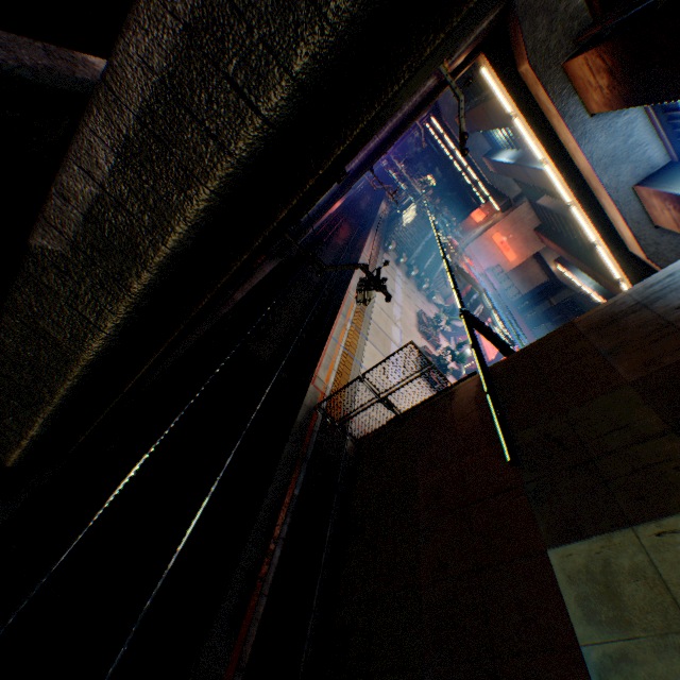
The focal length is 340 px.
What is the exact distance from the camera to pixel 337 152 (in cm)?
351

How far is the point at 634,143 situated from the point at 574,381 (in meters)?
10.6

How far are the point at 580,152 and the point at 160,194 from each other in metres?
16.0

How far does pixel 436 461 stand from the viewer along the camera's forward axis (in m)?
10.4

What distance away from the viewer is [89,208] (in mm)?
3418

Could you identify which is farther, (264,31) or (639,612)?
(639,612)

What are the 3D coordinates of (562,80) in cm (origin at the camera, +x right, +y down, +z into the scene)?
(803, -937, 1227)

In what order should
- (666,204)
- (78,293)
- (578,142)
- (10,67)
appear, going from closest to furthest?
(10,67) → (78,293) → (666,204) → (578,142)

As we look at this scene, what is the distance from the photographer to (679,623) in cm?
482

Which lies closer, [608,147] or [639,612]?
[639,612]

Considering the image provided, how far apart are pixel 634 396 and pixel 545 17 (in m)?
12.9

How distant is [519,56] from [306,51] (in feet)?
48.9

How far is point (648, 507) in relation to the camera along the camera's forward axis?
5.98 metres

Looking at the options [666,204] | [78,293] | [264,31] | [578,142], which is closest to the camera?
[264,31]

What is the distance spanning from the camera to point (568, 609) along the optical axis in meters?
5.77

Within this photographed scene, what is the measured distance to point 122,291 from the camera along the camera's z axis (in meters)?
3.85

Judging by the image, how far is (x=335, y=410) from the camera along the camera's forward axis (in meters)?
14.7

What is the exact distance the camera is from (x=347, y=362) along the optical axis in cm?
1788

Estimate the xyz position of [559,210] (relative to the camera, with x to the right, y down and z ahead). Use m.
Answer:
(21.90, -12.89, 33.94)

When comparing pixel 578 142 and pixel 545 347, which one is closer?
pixel 545 347

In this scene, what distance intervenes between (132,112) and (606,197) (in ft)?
56.6

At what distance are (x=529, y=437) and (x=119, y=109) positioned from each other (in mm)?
9937

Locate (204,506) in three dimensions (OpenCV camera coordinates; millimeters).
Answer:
(-3701, 4543, 9289)
